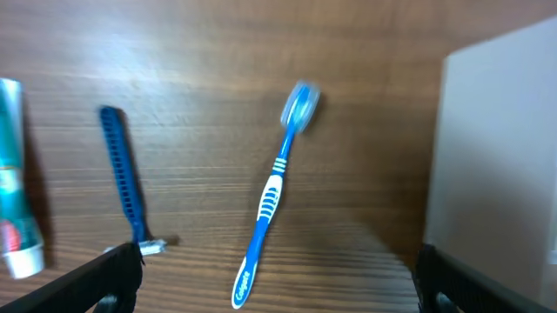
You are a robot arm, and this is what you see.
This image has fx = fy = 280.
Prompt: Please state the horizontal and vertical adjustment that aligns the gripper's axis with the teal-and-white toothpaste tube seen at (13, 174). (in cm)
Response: 18.6 cm left and 2.5 cm down

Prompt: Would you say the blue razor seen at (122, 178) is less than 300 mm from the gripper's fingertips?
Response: Yes

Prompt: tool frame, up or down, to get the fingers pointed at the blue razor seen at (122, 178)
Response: Down

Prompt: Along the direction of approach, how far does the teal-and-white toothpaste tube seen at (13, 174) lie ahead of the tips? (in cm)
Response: 10.0 cm

